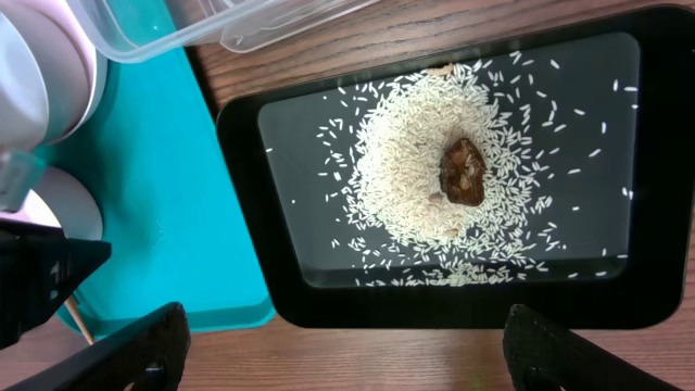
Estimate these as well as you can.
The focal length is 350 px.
Prompt: How far apart are the surface at (194, 328) and the surface at (288, 268) in real space, point to point (m)? Number only.
Response: 0.142

Prompt: How far apart are the surface at (508, 249) and the surface at (200, 111) in real space, point to point (m)? Number only.
Response: 0.260

Prompt: How far apart are the surface at (603, 204) and the surface at (572, 204) in real space, point to point (m)? Number only.
Response: 0.018

Prompt: How far back from the lens is the surface at (508, 249) (m)? Number only.
Response: 0.259

Prompt: What distance is the surface at (194, 328) from the camera at (m)? Number only.
Response: 0.361

Prompt: Could you estimate how far the surface at (200, 111) is from the camera (m)? Number only.
Response: 0.280

Prompt: Report the depth value at the surface at (572, 204). Report lengths in m. Number only.
Response: 0.237

Prompt: Could you check which is nearer to the camera, the surface at (288, 268) or the surface at (603, 204)?
Response: surface at (603, 204)

